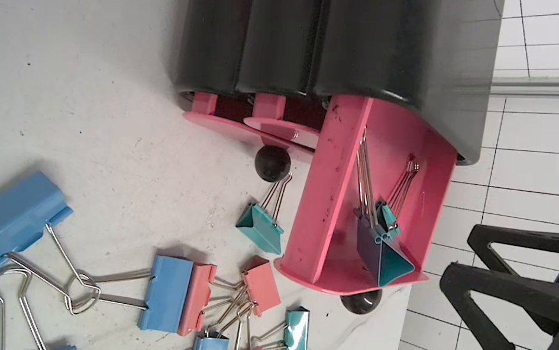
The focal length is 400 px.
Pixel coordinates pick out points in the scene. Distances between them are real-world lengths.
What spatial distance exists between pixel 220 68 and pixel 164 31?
60 millimetres

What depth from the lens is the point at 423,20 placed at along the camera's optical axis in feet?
0.659

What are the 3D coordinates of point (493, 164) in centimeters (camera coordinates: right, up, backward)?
(46.3, 2.0, -80.9)

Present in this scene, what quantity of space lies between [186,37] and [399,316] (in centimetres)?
63.1

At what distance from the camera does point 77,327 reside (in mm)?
270

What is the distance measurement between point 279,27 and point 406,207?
18.0 centimetres

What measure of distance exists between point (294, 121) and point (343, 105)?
3.7 cm

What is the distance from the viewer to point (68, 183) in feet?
0.841

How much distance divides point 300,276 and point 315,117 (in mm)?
91

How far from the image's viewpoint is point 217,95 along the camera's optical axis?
26.9 centimetres

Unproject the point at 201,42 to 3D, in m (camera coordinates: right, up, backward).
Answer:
(-0.050, 0.082, -0.276)

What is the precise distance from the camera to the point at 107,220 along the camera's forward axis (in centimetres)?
27.7

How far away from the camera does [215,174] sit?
0.347 meters

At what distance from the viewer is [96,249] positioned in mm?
274

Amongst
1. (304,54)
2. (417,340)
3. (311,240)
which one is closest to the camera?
(311,240)

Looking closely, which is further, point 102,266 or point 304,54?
point 102,266

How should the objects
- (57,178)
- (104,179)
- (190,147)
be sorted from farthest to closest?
(190,147) → (104,179) → (57,178)

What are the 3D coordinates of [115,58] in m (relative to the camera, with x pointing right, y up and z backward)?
(-0.102, 0.069, -0.270)

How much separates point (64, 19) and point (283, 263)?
18.1cm

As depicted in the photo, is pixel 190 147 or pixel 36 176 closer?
pixel 36 176

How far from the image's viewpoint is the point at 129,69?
10.98 inches

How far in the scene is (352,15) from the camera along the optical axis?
0.684ft

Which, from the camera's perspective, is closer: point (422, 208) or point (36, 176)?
point (36, 176)
